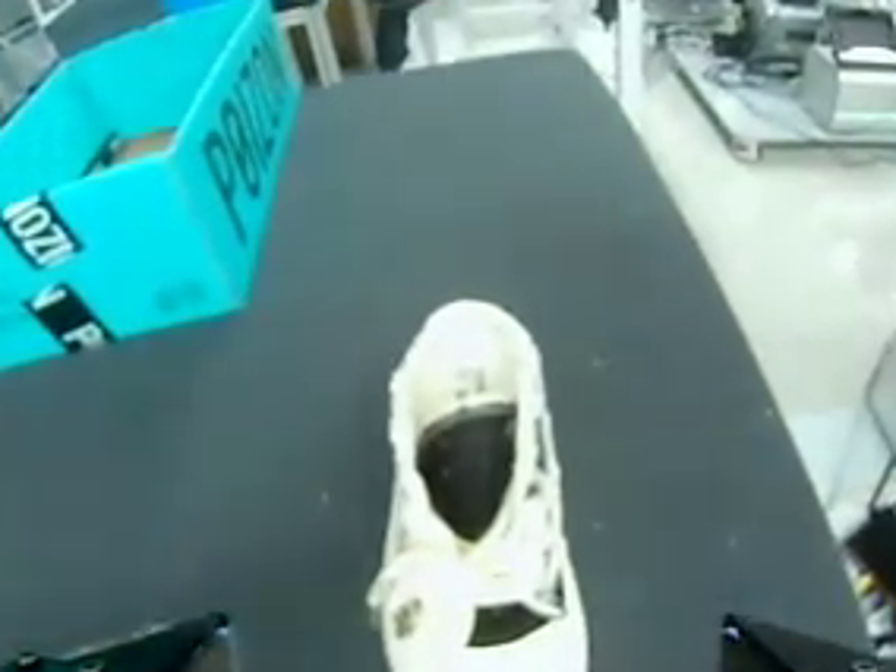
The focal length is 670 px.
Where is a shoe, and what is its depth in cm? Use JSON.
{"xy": [471, 597], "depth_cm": 28.1}
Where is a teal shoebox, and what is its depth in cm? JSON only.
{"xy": [108, 219], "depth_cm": 42.3}
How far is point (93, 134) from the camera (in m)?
0.694
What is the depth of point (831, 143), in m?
1.767
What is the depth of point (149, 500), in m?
0.416
